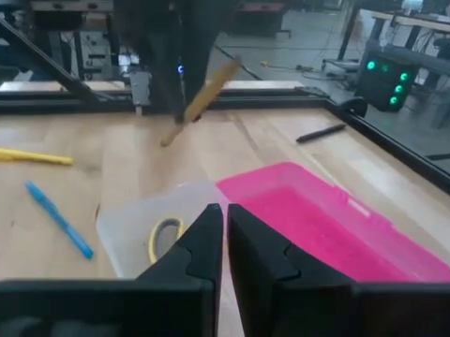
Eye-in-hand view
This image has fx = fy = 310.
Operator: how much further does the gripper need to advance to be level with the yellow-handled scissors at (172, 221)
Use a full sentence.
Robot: In the pointing direction, the distance still to close between the jaws and the yellow-handled scissors at (172, 221) is 7.6 in.
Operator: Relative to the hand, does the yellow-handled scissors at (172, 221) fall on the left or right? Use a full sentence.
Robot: To grasp the yellow-handled scissors at (172, 221), the jaws have to slide left.
